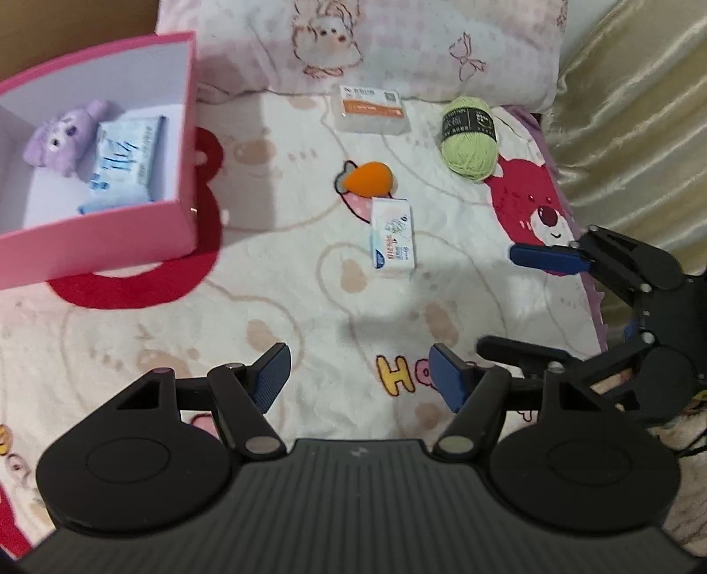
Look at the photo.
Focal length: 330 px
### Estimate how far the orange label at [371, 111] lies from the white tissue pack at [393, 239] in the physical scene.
16.3 centimeters

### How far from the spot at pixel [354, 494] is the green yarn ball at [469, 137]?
41.1 centimeters

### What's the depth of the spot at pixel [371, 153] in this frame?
38.2 centimeters

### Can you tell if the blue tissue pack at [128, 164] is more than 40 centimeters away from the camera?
No

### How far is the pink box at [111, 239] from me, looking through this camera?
19.7 centimeters

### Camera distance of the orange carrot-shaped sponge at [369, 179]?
34.1 centimeters

